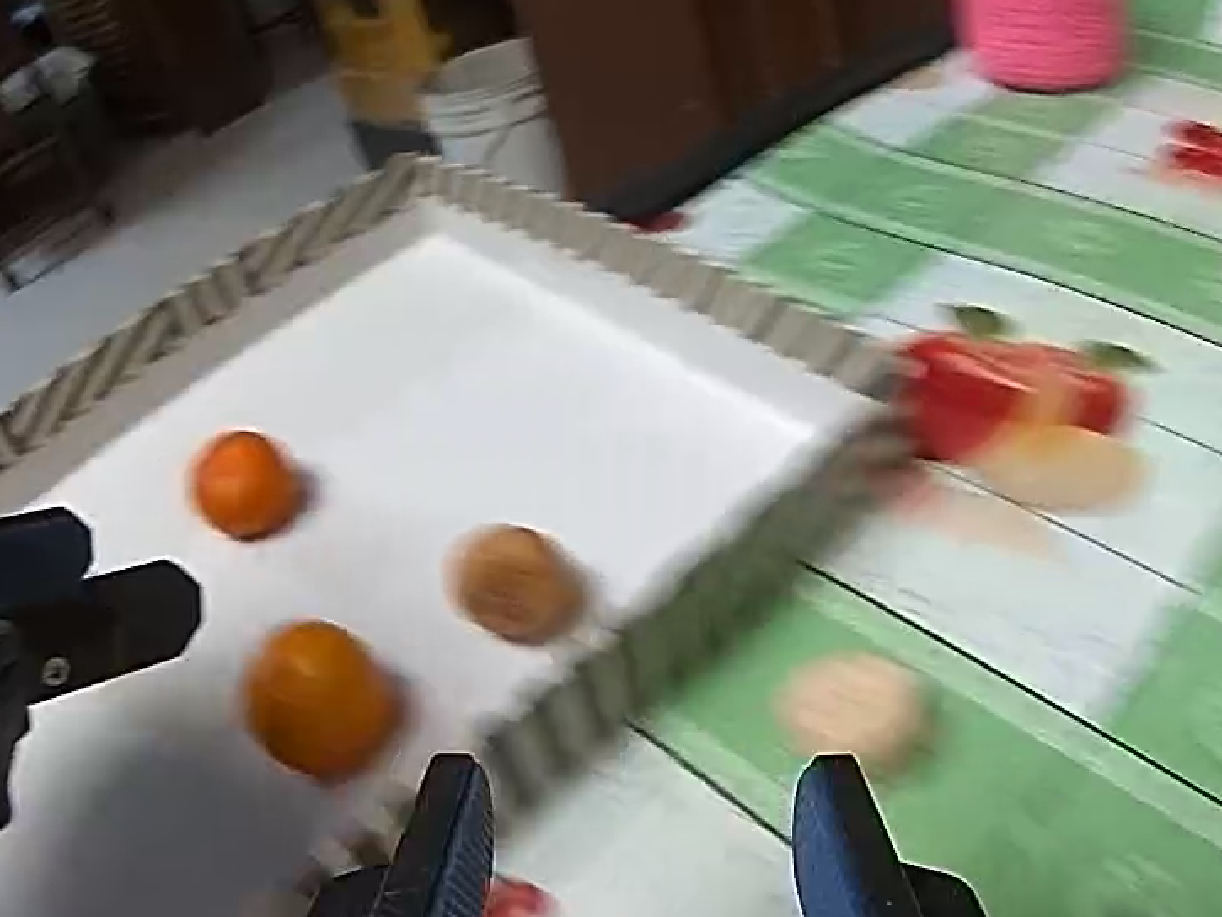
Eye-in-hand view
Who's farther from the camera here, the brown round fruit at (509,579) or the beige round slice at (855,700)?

The brown round fruit is more distant.

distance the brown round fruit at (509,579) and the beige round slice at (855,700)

That's roughly 0.083m.

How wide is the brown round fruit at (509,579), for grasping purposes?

Probably around 0.031m.

